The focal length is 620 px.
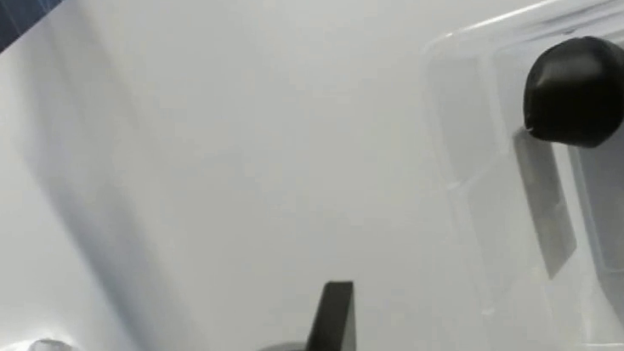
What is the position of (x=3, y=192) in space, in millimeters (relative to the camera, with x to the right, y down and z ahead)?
(-339, 22, 761)

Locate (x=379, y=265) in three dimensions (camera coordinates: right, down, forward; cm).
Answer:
(5.3, 7.0, 48.0)

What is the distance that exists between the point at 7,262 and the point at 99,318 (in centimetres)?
15.6

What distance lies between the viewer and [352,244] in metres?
0.489

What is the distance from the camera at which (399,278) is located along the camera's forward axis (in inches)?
18.65

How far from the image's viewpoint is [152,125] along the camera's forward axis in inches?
22.54

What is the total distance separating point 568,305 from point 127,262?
0.457 metres

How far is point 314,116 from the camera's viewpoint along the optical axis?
0.466 metres

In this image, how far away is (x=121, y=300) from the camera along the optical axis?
28.03 inches

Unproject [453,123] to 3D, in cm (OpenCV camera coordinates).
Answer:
(9.2, -3.4, 39.9)

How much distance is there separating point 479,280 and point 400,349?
0.108 meters

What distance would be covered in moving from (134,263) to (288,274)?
0.203 m

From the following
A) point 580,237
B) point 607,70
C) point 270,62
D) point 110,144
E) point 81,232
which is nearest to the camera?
point 607,70

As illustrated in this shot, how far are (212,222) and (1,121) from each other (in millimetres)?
279

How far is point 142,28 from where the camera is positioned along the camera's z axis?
0.537 metres

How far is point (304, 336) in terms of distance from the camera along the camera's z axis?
562 mm

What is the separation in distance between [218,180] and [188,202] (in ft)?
0.164

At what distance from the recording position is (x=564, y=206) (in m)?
0.373

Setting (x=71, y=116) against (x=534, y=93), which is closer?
(x=534, y=93)

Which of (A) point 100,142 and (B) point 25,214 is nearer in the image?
(A) point 100,142

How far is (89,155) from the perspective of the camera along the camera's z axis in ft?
2.105

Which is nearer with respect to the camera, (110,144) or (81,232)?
(110,144)

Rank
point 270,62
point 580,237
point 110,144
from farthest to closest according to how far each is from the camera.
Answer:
1. point 110,144
2. point 270,62
3. point 580,237
